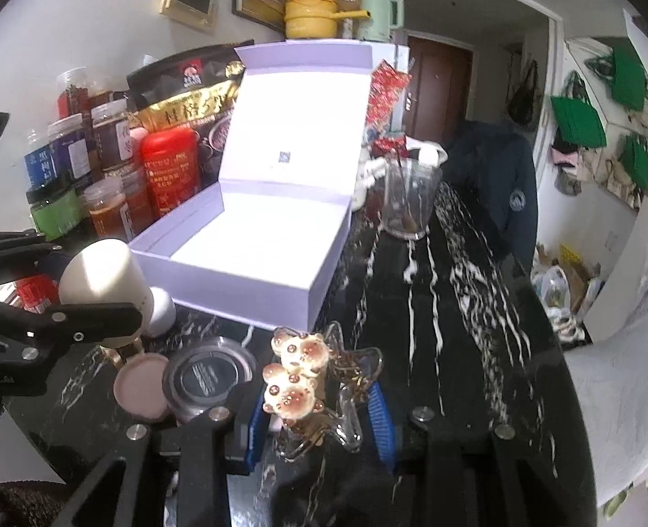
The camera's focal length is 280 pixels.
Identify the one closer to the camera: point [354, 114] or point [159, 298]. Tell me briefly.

Closer: point [159, 298]

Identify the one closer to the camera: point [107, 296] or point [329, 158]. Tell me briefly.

Closer: point [107, 296]

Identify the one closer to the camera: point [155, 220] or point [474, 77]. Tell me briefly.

Closer: point [155, 220]

